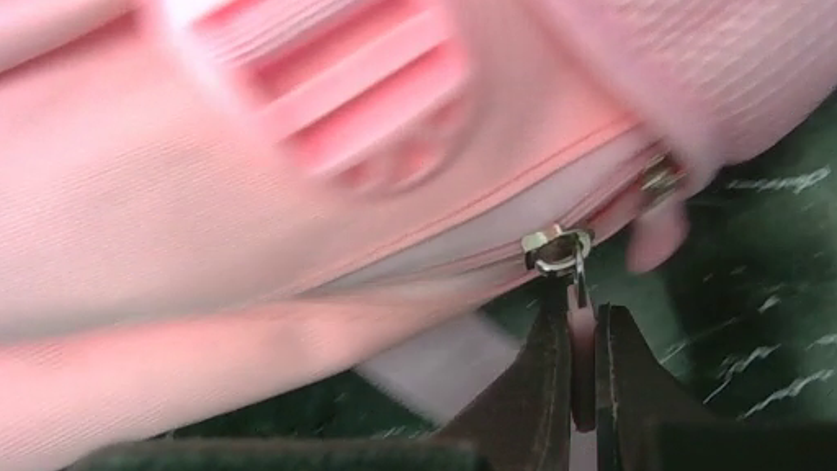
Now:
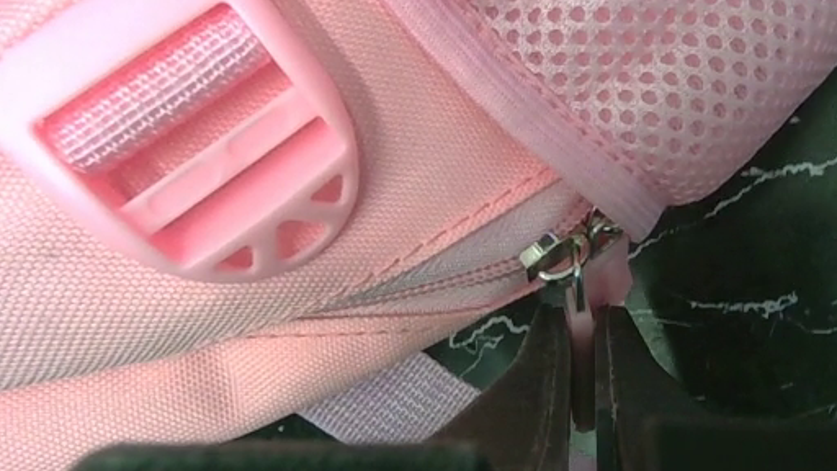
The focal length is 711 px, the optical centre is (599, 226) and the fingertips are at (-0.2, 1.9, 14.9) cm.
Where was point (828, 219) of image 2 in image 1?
out of view
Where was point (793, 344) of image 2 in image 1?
[824, 216]
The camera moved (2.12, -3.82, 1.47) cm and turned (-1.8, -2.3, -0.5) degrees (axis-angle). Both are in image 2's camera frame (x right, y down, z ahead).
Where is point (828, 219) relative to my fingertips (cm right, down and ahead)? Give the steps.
Match in image 1: out of view, so can't triangulate
Estimated depth ≈ 17.6 cm
Right of the camera = (x - centre x) · depth / focal length = (828 - 599) · 17.6 / 711 = 5.7 cm
Down from the camera = (y - centre y) · depth / focal length = (219 - 226) · 17.6 / 711 = -0.2 cm
Offset = (right, down, depth) - fingertips = (5.7, -0.2, 17.6) - (-0.2, 1.9, 14.9) = (5.9, -2.1, 2.7) cm
Between the fingers? no
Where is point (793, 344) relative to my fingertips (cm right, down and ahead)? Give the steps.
Match in image 1: (824, 216)
Lens distortion: small
Without the rotation = (824, 216) rotated by (1.8, 2.3, 0.5) degrees = (856, 195)
Shift in y = 195 - 344 = -149 px
Pixels from centre = 195 - 226 = -31 px
Depth = (focal length · move down - pixels from centre · move ahead) / shift = (711 · (-3.82) - (-31) · 1.47) / (-149) = (-2716.02 - (-45.57)) / (-149) = -2670.45 / (-149) = 17.9 cm
Right of the camera = (x - centre x) · depth / focal length = (793 - 599) · 17.9 / 711 = 4.9 cm
Down from the camera = (y - centre y) · depth / focal length = (344 - 226) · 17.9 / 711 = 3.0 cm
Offset = (right, down, depth) - fingertips = (4.9, 3.0, 17.9) - (-0.2, 1.9, 14.9) = (5.1, 1.1, 3.0) cm
Between the fingers? no
